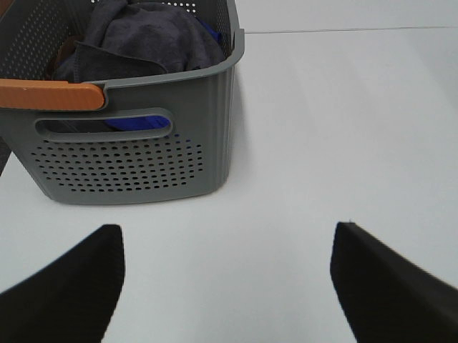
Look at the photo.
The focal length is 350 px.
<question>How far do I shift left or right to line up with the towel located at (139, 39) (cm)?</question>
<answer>My estimate is 11.5 centimetres left.</answer>
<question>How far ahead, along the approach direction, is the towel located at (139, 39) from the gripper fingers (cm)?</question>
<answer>Roughly 41.7 centimetres ahead of the tips.</answer>
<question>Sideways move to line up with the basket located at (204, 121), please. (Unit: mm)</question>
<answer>Around 19 millimetres left.</answer>
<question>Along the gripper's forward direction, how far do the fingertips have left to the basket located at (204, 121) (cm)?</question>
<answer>Something like 21.9 centimetres.</answer>
